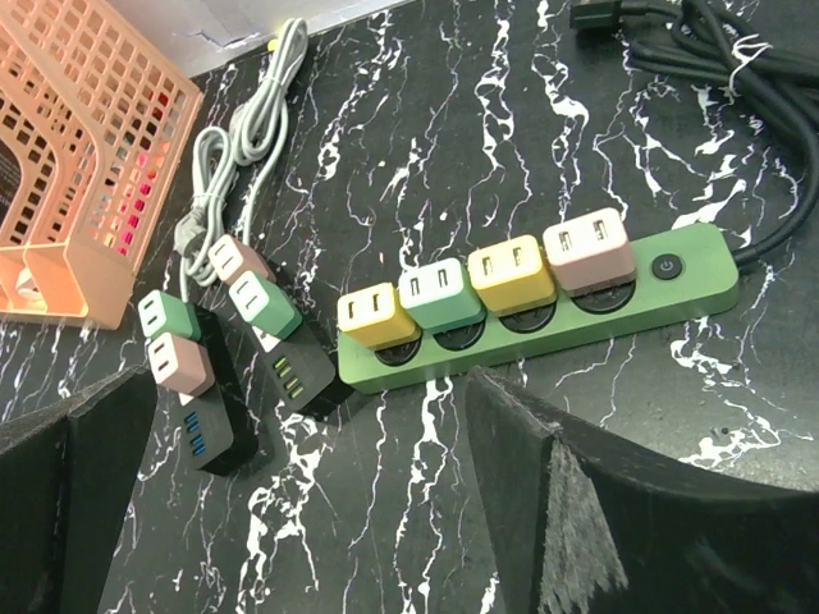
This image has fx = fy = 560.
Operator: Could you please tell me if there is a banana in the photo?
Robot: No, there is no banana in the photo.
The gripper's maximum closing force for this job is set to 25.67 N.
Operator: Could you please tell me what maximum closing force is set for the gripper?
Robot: The gripper's maximum closing force is set to 25.67 N.
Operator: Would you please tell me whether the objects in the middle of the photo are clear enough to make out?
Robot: Yes, the objects in the middle are clear enough to make out, though the image is slightly grainy.
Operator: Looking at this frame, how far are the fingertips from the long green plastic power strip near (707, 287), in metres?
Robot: 0.259 metres.
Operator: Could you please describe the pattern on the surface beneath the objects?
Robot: The surface is black with white, marble-like veins running across it.
